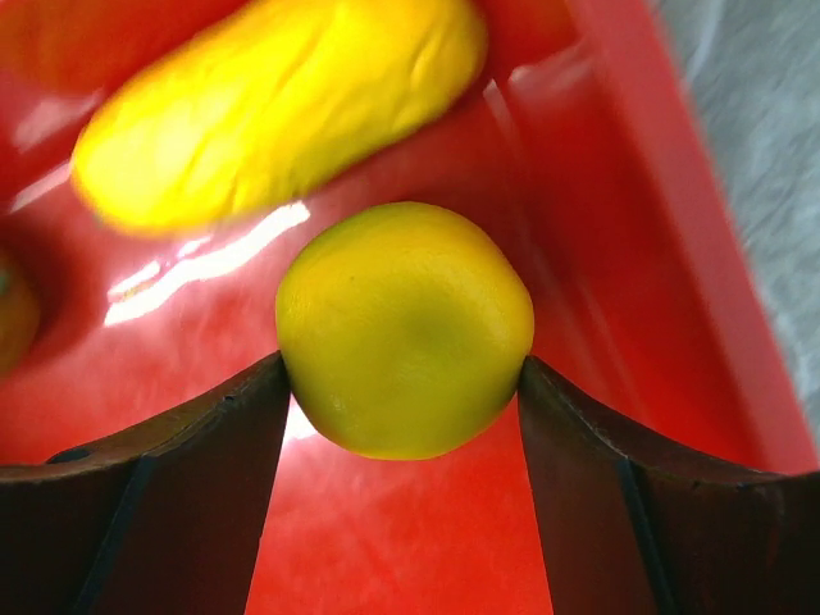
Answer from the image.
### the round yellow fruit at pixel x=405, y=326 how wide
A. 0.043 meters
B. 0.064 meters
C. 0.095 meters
B.

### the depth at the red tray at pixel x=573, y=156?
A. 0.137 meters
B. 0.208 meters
A.

